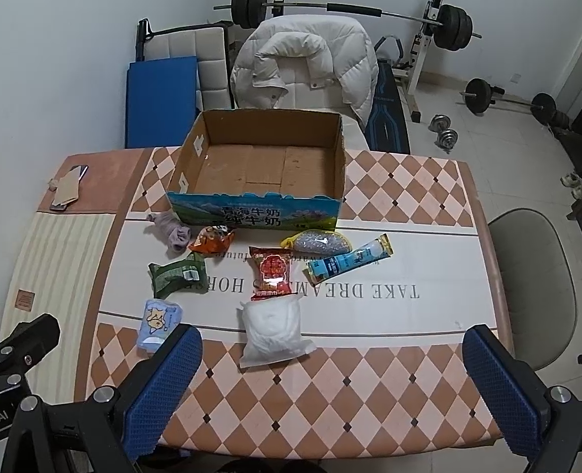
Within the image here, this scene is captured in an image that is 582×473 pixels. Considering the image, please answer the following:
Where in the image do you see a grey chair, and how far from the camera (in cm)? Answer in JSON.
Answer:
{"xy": [532, 278], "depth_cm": 49.6}

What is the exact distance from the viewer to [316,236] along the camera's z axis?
1.924ft

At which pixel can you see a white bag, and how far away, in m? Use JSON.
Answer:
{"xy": [274, 329], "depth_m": 0.480}

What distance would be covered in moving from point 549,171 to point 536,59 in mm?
1029

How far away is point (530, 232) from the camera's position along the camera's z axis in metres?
0.526

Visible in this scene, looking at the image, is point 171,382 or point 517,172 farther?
point 517,172

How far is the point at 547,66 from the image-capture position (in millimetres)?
1708

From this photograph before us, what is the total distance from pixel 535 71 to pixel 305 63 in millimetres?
2258

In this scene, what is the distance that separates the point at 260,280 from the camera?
554 mm

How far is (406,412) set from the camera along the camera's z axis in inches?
17.61

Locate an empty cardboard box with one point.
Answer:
[340, 177]

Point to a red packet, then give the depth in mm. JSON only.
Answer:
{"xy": [275, 276], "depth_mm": 551}

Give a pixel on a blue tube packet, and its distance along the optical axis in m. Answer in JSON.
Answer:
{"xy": [350, 261], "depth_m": 0.580}

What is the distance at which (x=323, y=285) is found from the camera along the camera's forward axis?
0.575 meters

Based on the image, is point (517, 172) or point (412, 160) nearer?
point (412, 160)

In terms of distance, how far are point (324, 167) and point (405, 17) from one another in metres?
1.559

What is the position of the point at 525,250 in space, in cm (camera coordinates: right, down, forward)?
(49.5, 3.0, 52.9)

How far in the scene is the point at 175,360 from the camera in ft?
0.324

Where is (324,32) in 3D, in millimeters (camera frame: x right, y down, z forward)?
(104, -788, 1020)

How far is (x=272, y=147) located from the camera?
0.746 metres

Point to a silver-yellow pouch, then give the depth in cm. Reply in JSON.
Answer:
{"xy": [319, 243], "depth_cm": 58.2}

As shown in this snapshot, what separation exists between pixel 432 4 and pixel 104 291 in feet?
7.052
